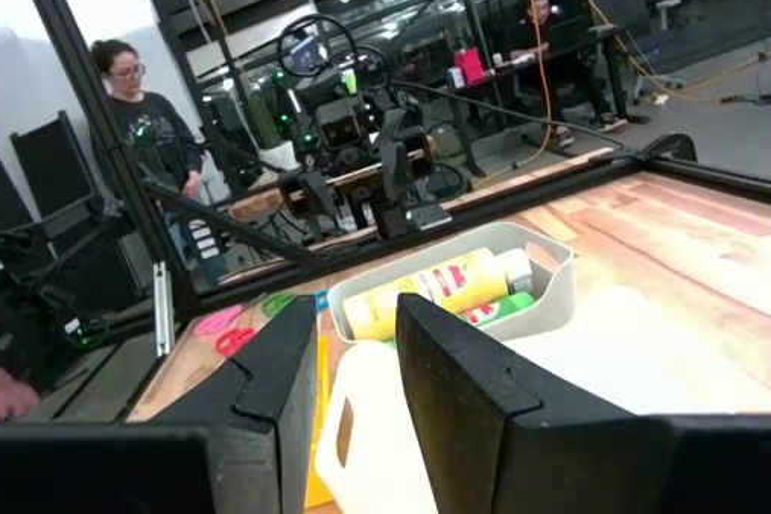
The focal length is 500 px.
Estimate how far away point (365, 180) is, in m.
0.604
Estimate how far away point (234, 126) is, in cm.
277.1
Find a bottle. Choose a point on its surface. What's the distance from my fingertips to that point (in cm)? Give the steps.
Where the fingertips would meet: pixel (366, 325), depth ≈ 10.9 cm
Bottle: pixel (475, 279), depth ≈ 41.0 cm
Ahead = object depth - fingertip depth = 41.0 - 10.9 = 30.1 cm
Right of the fingertips ≈ 11.9 cm
Down from the fingertips ≈ 1.3 cm
Total distance = √(ahead² + right² + down²) = √(30.1² + 11.9² + 1.3²) = 32.4 cm
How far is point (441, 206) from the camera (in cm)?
81.4
